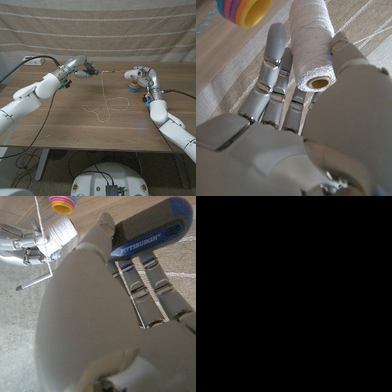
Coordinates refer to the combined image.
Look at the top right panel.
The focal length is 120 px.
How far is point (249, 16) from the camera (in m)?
0.145
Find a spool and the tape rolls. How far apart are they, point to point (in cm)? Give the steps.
Spool: pixel (311, 46), depth ≈ 11.2 cm
Tape rolls: pixel (246, 8), depth ≈ 12.5 cm
Gap in the image plane ≈ 7.8 cm
Depth gap = 12.5 - 11.2 = 1.3 cm
Straight-line distance = sqrt(gap in the image plane^2 + depth gap^2) = sqrt(7.8^2 + 1.3^2) = 7.9 cm
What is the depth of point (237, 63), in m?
0.429
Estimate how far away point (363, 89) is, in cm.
6.4
